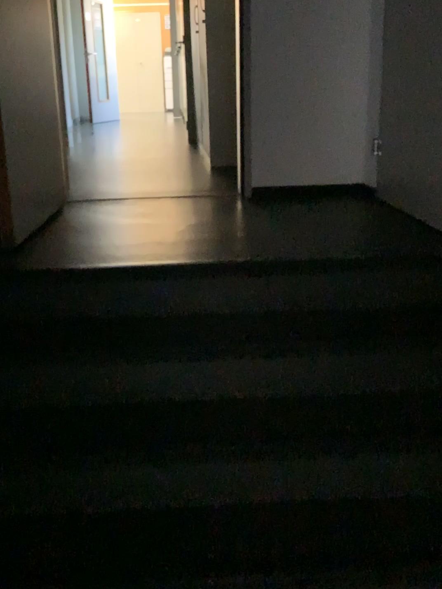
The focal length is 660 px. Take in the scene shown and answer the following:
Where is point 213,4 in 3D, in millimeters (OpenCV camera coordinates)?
(-46, -1929, 4304)

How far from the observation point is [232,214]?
2900 millimetres

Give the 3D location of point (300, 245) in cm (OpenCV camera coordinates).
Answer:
(28, -18, 238)

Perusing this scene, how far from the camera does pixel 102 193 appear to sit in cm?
341

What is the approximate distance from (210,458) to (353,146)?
2.06 meters

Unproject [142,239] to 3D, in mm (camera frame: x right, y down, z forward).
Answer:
(-295, -208, 2491)

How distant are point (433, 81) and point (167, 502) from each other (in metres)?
1.73

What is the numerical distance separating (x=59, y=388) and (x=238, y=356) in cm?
53

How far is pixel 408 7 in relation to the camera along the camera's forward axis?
2.61 metres

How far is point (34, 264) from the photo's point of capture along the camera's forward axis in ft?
7.20

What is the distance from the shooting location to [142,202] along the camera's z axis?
3.20m

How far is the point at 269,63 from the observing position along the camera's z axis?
10.3 ft

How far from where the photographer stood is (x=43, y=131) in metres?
2.57

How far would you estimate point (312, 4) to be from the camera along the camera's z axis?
3071mm

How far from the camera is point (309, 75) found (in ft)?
10.4
